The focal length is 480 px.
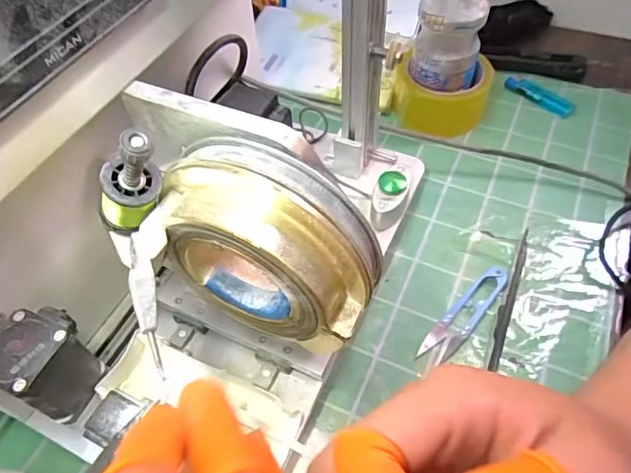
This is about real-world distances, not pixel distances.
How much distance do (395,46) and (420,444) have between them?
27.7 centimetres

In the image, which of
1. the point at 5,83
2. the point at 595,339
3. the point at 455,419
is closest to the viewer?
the point at 455,419

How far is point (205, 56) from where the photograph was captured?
0.348m

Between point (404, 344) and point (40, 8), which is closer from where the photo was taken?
point (40, 8)

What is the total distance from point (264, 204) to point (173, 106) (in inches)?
2.69

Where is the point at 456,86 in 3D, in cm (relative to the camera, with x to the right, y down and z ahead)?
(14.1, -15.0, 48.5)

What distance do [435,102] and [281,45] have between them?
0.216 m

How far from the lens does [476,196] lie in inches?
18.06

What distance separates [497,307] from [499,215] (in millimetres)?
97

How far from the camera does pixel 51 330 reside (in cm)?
27.0

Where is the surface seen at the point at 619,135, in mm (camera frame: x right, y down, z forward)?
(312, -104, 499)

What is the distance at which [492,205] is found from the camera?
0.451 meters

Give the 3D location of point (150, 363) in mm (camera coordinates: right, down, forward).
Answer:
(-116, 89, 337)

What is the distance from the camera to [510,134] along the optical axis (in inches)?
19.97

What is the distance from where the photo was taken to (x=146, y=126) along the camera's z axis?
9.72 inches

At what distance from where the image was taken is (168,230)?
228 mm

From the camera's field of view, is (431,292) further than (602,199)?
No

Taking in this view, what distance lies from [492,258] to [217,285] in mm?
261

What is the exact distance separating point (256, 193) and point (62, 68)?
0.106m

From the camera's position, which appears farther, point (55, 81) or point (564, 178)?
point (564, 178)

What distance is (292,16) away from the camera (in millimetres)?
615

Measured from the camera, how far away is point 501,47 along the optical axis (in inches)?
22.83

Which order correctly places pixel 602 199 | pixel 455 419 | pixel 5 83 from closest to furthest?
pixel 455 419
pixel 5 83
pixel 602 199
